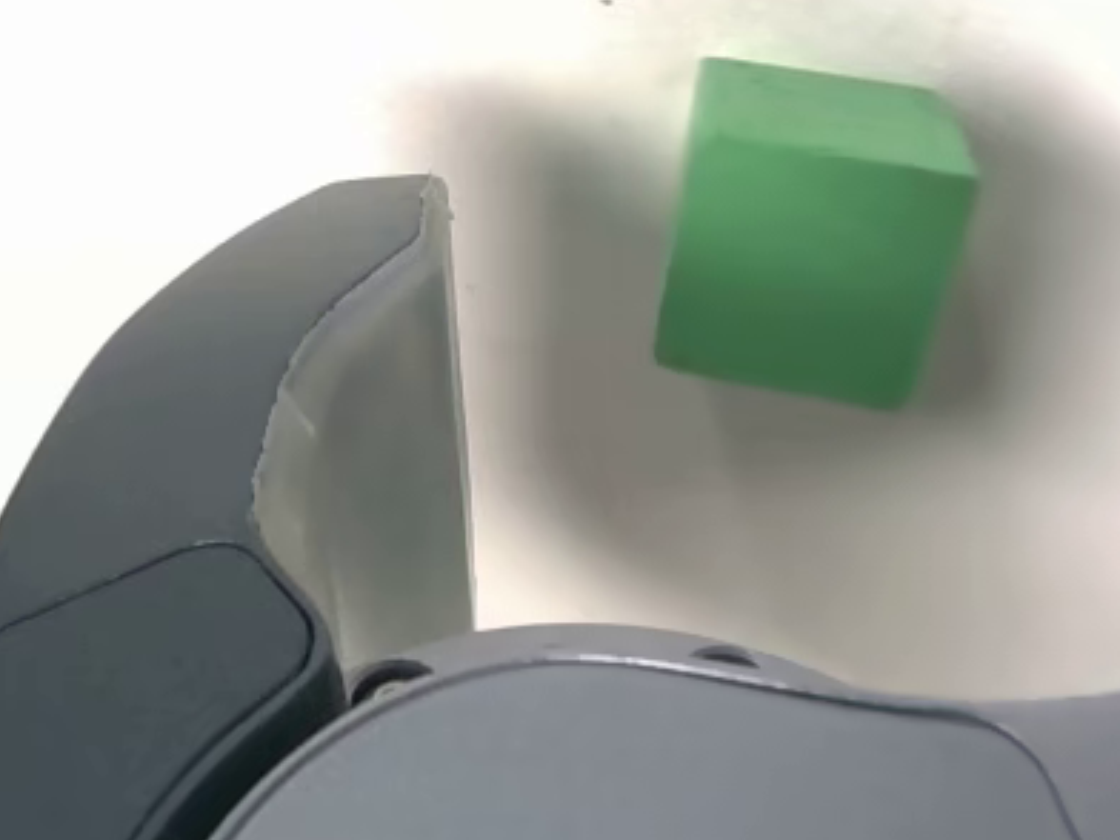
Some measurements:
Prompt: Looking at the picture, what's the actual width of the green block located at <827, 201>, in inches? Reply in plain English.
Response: That'd be about 1.6 inches.

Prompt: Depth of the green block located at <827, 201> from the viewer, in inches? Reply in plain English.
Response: Maybe 6.2 inches.

